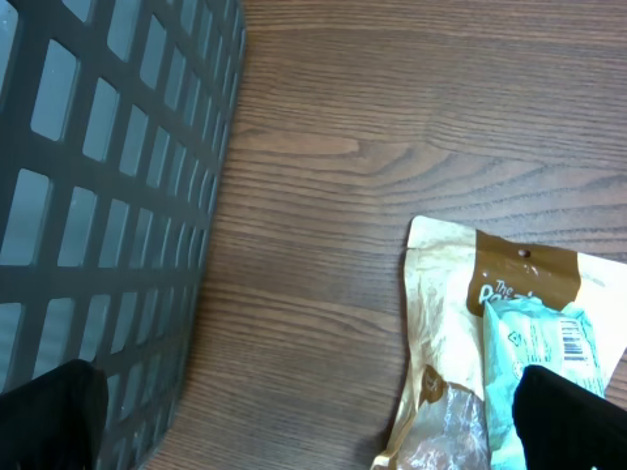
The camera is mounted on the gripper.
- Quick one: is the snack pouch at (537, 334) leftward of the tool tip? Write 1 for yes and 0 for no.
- 0
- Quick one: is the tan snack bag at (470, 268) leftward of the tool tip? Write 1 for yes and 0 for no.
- 0
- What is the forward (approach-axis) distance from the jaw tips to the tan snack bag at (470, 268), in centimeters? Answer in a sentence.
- The approach depth from the fingertips to the tan snack bag at (470, 268) is about 16.5 cm.
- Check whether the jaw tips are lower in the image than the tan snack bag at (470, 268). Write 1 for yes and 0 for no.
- 1.
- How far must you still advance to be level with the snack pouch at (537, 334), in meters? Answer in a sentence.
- Along the gripper's pointing direction, the snack pouch at (537, 334) lies ahead of the fingertips by 0.125 m.
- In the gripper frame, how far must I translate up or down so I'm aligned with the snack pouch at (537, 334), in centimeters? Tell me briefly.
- Move 8.8 cm down.
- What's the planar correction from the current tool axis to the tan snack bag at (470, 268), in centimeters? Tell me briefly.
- Move 10.9 cm to the right and 6.6 cm down.
